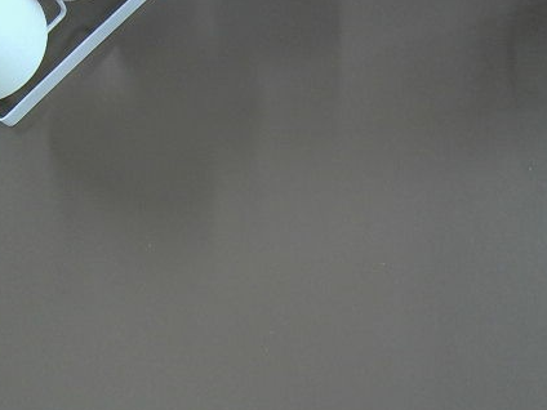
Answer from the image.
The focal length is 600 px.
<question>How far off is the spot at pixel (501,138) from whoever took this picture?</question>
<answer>The camera is 15.9 inches from the spot at pixel (501,138).</answer>
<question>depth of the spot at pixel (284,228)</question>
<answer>The depth is 15.8 inches.</answer>
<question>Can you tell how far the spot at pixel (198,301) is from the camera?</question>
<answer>Close to 15.6 inches.</answer>
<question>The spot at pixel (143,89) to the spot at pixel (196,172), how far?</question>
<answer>2.7 inches or so.</answer>
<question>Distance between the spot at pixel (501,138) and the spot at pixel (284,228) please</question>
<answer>Close to 6.2 inches.</answer>
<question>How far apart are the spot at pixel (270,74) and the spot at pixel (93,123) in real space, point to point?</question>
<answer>Roughly 5.0 inches.</answer>
